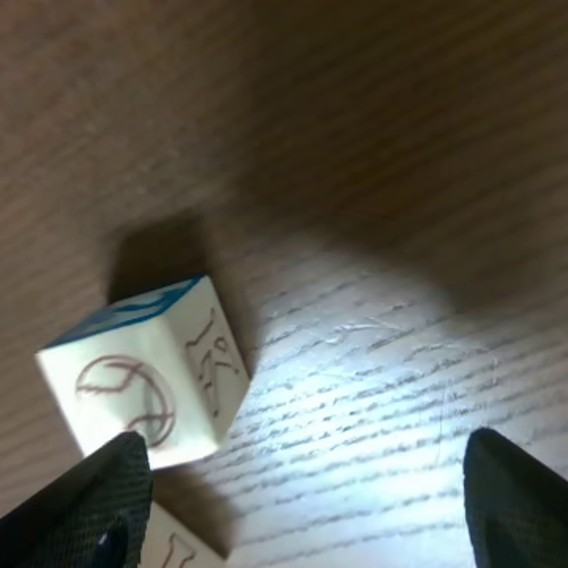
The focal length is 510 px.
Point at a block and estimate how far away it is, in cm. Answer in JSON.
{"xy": [144, 373], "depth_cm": 9.8}
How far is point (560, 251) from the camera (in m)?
0.11
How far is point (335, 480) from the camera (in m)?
0.13
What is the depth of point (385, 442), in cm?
12.7
